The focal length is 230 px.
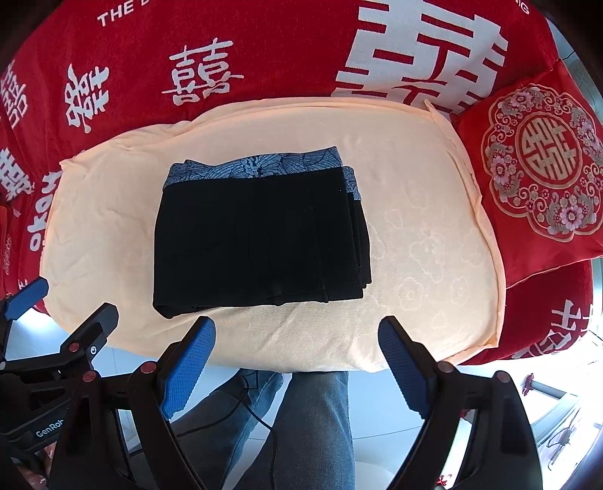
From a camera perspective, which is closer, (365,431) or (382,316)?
(382,316)

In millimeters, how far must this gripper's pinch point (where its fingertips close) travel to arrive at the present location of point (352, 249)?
146

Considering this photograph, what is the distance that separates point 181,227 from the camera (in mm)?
266

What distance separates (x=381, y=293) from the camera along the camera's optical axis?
319 mm

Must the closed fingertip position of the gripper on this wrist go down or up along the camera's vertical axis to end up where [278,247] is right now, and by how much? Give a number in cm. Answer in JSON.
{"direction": "up", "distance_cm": 4.6}

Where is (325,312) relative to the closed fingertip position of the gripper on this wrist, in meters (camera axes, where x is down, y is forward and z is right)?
(0.043, 0.190, 0.038)

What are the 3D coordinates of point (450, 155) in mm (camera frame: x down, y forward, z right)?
(-203, 359, 307)

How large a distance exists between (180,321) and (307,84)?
474 mm

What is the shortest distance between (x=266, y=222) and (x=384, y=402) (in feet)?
2.98

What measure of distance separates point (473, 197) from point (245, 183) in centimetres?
40.6

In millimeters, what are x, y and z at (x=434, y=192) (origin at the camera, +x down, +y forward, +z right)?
(-112, 343, 239)

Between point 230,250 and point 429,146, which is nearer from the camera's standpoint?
point 230,250

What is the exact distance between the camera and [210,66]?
0.29 meters

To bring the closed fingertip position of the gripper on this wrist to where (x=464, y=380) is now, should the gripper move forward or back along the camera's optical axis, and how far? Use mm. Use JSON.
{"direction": "back", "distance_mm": 72}

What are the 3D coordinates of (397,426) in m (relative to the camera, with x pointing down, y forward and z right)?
(0.755, 0.749, 0.443)

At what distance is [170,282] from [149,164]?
0.29m

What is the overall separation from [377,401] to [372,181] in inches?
33.47

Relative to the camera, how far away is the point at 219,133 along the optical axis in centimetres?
38.1

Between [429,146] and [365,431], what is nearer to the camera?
[429,146]

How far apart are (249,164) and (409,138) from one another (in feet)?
1.01

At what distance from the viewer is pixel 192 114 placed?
0.39 metres

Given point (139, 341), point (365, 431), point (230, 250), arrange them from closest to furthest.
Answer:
point (230, 250) → point (139, 341) → point (365, 431)

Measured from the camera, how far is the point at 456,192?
343 millimetres

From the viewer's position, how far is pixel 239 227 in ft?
0.87

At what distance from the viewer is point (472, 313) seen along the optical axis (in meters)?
0.31

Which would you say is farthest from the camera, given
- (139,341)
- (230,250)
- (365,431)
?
(365,431)

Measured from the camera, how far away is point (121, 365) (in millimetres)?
778
